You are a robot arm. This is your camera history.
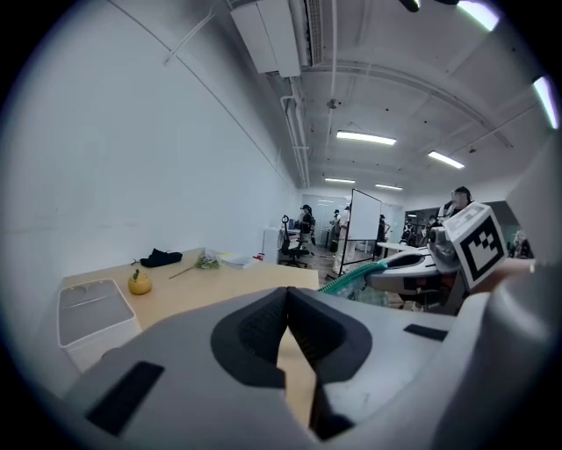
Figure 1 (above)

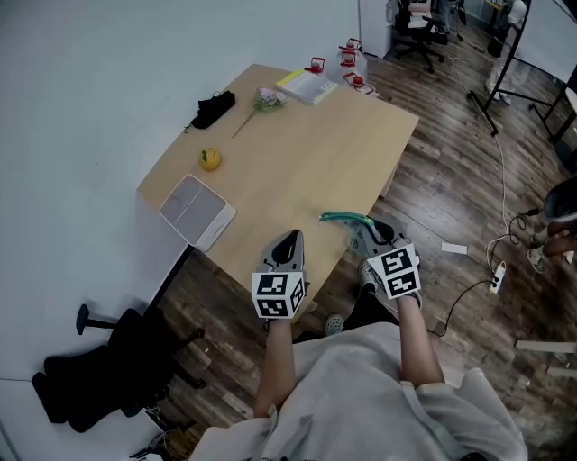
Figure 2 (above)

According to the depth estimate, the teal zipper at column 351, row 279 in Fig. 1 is 18 cm from the camera.
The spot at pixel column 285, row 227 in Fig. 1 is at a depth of 278 cm.
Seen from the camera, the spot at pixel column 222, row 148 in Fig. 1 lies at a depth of 117 cm.
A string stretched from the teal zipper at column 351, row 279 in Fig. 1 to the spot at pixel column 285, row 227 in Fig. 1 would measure 260 cm.
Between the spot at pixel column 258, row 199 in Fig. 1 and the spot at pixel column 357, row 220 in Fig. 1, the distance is 179 cm.
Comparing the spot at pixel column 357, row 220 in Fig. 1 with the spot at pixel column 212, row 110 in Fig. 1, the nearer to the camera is the spot at pixel column 212, row 110 in Fig. 1.
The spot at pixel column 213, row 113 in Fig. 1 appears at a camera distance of 93 cm.
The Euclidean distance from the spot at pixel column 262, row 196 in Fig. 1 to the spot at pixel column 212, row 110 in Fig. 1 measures 157 cm.
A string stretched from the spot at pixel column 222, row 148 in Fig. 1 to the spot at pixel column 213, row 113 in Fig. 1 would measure 35 cm.
